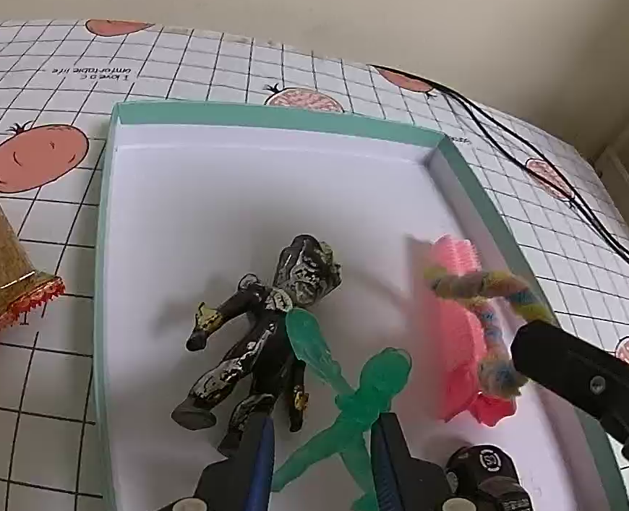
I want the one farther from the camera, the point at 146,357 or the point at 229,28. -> The point at 229,28.
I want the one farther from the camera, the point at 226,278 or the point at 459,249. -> The point at 459,249.
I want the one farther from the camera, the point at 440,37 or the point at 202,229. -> The point at 440,37.
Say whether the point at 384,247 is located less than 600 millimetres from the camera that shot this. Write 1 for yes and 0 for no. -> 1
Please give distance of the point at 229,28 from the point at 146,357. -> About 392 millimetres.
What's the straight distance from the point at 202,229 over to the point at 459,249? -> About 143 millimetres.
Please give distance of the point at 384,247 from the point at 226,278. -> About 97 millimetres.
